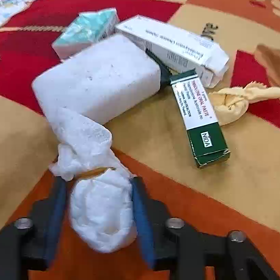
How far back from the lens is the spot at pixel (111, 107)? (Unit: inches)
It's about 5.5 in away.
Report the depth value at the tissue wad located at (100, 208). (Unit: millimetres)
Estimated at 99 mm.
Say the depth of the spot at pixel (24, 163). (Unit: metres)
Looks like 0.150 m.
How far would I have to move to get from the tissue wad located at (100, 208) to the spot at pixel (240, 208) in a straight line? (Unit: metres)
I'd say 0.094 m.
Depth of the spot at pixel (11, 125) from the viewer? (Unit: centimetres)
The spot at pixel (11, 125) sits about 17.0 cm away.
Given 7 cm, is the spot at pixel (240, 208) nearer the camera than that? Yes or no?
No
